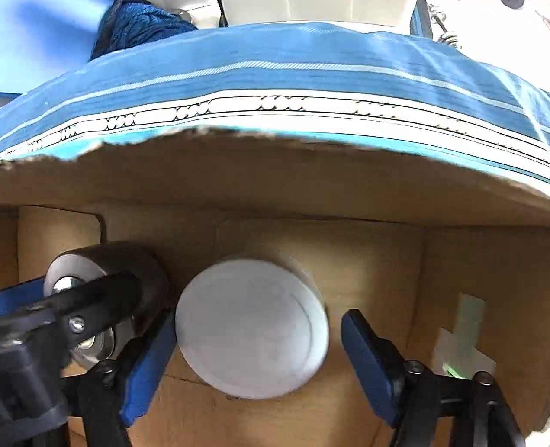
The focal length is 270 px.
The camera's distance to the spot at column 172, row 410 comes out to 14.9 centimetres.
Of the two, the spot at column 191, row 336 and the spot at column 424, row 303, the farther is the spot at column 424, row 303.
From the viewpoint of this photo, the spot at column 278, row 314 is 9.5 centimetres away.
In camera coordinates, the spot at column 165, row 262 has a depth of 14.5 centimetres.
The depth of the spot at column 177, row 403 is 14.9 centimetres.
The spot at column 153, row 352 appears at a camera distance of 8.0 centimetres.
